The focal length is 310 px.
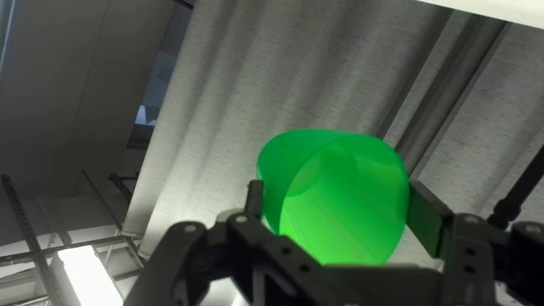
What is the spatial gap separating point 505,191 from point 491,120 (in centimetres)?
20.7

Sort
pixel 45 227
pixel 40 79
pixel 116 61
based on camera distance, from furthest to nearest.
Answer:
pixel 116 61, pixel 40 79, pixel 45 227

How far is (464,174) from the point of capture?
0.940 m

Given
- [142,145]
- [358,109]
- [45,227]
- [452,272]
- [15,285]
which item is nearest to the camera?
[452,272]

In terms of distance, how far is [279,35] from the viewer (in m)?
1.437

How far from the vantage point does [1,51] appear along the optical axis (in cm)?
220.1

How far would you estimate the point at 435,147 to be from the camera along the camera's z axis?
1000mm

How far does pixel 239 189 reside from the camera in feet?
5.017

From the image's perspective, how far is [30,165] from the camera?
266.5 cm

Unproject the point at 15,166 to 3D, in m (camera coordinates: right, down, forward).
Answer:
(-2.151, 0.109, 2.604)

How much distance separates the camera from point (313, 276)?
3.24 inches

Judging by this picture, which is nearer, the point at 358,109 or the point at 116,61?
the point at 358,109

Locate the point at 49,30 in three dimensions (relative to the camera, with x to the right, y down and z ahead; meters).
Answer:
(-1.655, -0.916, 2.312)

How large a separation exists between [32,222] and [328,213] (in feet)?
8.199

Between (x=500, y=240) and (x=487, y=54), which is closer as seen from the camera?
(x=500, y=240)

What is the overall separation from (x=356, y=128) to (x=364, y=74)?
0.207m

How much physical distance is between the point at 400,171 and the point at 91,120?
3.149 meters

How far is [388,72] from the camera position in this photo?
3.613 ft

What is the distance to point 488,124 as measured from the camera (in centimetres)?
91.3

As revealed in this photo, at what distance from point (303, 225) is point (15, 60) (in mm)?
2909

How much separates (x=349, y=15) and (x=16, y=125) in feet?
8.766

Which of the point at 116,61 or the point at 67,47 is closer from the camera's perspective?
the point at 67,47

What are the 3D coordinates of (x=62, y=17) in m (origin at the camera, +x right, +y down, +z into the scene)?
(-1.564, -1.016, 2.318)
